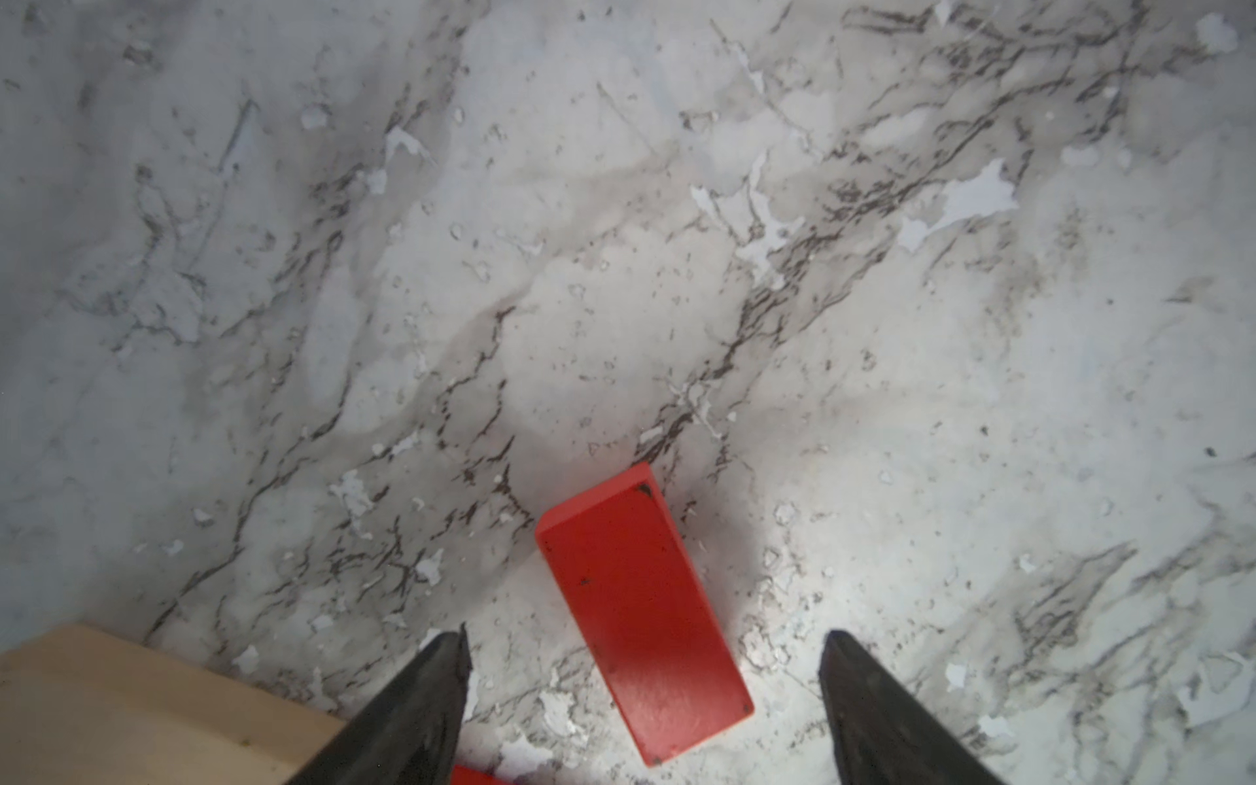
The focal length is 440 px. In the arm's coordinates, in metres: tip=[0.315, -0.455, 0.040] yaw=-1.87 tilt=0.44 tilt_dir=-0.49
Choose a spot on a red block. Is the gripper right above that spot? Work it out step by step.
Red block: at (638, 611)
Where the gripper would land: (633, 643)
Offset right in the picture: about 0.001 m
Offset up in the picture: about 0.007 m
Picture right, in the arm's axes = (cos(yaw), sin(yaw)) = (cos(-1.87), sin(-1.87)) = (-0.295, -0.956)
Picture up, in the arm's axes = (-sin(yaw), cos(yaw)) = (0.956, -0.295)
Move = offset right * picture right + offset up * picture up = 0.001 * (-0.295, -0.956) + 0.007 * (0.956, -0.295) = (0.006, -0.003) m
Goal = tip + move = (0.315, -0.455) + (0.006, -0.003) = (0.321, -0.458) m
Distance to move = sqrt(0.006^2 + (-0.003)^2) = 0.007 m
Lined up (within 0.02 m)? 0.007 < 0.02, so yes
